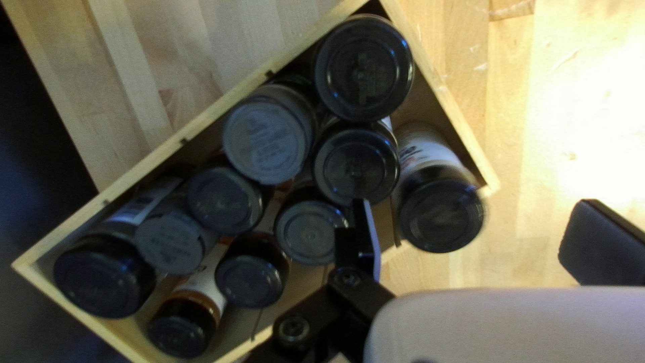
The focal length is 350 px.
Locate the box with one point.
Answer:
(137, 169)

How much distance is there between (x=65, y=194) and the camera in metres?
0.47

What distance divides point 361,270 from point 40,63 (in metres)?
0.33

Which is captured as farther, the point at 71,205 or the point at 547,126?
the point at 71,205

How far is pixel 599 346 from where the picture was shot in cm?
6.7

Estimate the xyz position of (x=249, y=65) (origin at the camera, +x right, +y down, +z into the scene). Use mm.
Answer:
(-55, -94, 271)

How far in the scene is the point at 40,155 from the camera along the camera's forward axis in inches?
17.39

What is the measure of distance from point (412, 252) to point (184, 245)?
21.3 cm

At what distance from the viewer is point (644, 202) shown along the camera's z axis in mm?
283

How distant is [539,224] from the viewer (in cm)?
30.4

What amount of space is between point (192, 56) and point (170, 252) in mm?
156

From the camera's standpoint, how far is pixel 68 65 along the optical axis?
11.40 inches

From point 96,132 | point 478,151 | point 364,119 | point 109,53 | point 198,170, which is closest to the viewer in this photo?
point 364,119

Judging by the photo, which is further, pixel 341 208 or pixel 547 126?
pixel 547 126

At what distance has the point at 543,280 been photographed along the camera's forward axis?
0.33 meters

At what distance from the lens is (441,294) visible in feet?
0.26

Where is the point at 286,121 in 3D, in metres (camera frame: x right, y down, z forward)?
(-0.016, -0.030, 0.162)

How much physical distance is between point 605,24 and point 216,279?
29.9 cm
